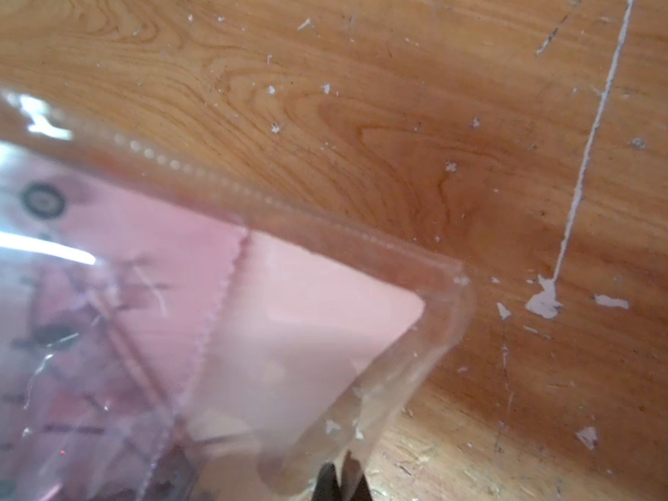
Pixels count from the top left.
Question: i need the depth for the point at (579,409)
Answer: 12.3 cm

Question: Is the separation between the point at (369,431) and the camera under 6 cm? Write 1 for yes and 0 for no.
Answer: 0

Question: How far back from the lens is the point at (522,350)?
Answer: 13.1 cm

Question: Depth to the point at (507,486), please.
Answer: 12.5 cm

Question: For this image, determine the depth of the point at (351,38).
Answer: 16.8 cm

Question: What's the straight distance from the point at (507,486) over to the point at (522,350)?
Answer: 4.4 cm

